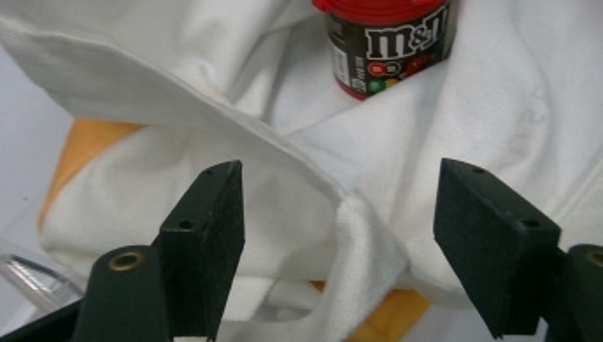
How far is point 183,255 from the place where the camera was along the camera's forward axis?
0.07m

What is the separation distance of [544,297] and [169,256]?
7.1 centimetres

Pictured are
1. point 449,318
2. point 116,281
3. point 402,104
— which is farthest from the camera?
point 402,104

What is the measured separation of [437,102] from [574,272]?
126 mm

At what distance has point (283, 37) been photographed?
229mm

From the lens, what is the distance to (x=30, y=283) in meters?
0.20

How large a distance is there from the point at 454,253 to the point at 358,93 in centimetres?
14.5

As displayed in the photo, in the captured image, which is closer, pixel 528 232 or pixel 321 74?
pixel 528 232

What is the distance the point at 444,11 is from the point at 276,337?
0.17m

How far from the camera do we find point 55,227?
16.5cm

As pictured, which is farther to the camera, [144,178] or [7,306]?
[7,306]

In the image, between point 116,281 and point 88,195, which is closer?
point 116,281

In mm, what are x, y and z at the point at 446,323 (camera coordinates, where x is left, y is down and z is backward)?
(-60, 64, -159)

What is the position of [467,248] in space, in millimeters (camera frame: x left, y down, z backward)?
(-38, 18, -87)

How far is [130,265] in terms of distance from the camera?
2.57 inches

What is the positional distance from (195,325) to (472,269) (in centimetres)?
6.0

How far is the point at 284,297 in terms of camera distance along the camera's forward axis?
0.15 meters

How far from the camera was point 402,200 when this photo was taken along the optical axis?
0.17 m

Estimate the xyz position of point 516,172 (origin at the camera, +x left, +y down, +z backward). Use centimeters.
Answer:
(-9.2, 0.1, -16.2)

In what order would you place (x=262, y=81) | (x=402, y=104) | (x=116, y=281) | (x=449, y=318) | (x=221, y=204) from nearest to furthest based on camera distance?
(x=116, y=281) → (x=221, y=204) → (x=449, y=318) → (x=402, y=104) → (x=262, y=81)

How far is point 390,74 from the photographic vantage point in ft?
0.66

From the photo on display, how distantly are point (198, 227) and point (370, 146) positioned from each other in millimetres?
120

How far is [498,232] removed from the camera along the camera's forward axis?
0.07m
